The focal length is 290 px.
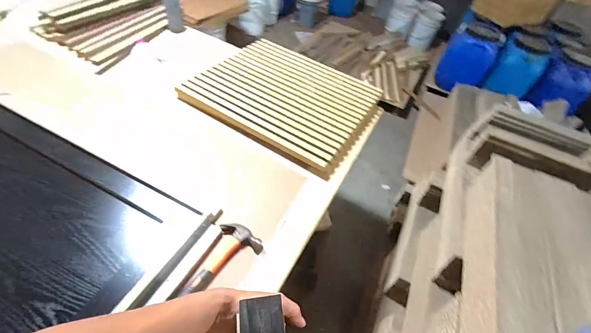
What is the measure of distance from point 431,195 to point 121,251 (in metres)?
1.125

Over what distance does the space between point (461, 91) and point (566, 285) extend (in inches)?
73.70

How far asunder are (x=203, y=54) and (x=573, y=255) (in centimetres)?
131.6

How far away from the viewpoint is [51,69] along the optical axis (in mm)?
1262

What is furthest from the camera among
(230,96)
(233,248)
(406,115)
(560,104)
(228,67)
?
(406,115)

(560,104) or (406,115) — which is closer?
(560,104)

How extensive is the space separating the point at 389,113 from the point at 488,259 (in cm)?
204.4

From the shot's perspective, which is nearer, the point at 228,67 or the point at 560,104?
the point at 228,67

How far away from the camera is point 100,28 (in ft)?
3.757

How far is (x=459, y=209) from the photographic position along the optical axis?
3.273ft

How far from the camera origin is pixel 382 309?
113.3 centimetres

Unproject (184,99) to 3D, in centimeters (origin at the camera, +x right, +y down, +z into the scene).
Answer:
(-38.2, -23.0, 100.8)

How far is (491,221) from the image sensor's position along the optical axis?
743 millimetres

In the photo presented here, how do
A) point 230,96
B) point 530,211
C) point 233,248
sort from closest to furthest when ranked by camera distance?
point 233,248 → point 530,211 → point 230,96

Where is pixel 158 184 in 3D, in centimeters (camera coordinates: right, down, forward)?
(-38.7, 5.2, 83.2)

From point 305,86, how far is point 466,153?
67.2 centimetres

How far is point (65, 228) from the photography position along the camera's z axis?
63.5 cm

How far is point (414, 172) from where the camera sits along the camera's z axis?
75.49 inches

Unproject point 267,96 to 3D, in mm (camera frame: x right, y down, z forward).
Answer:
(-100, -253, 1066)

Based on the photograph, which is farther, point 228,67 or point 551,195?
point 228,67

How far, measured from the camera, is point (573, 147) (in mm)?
1046

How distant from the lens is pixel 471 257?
0.776m

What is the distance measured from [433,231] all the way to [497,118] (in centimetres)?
50.7
